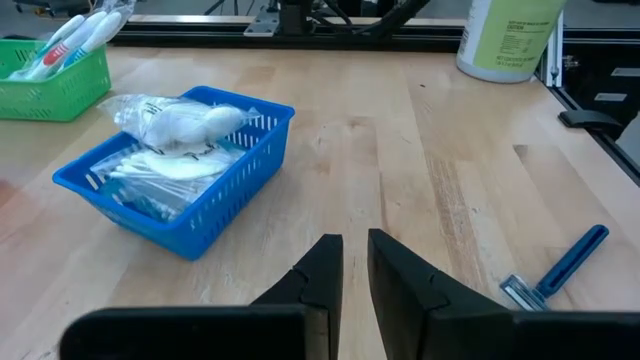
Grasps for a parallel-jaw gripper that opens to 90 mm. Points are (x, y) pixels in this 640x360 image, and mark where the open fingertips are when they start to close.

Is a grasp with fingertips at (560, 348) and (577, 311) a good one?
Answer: No

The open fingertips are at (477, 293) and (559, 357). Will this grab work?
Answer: No

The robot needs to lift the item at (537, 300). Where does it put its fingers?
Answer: [[512, 322], [526, 279]]

